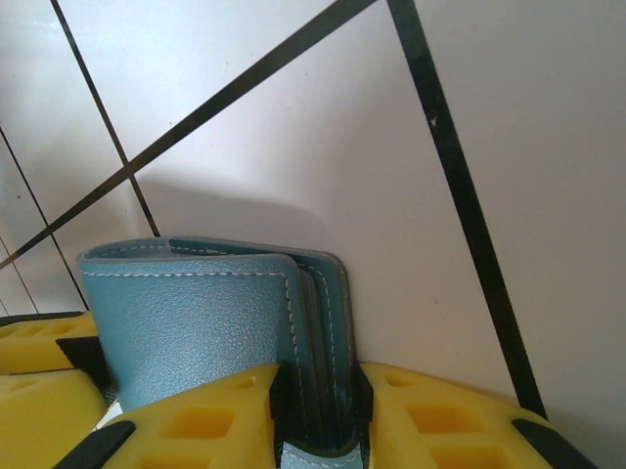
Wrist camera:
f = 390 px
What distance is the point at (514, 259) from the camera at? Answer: It's roughly 6.2 centimeters from the lens.
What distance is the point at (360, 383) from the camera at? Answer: It's roughly 8.4 centimeters from the lens.
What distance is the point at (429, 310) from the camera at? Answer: It's roughly 7.4 centimeters from the lens.
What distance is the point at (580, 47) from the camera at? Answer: It's roughly 4.8 centimeters from the lens.
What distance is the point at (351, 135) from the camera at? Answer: It's roughly 7.2 centimeters from the lens.
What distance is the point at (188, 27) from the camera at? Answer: It's roughly 8.8 centimeters from the lens.
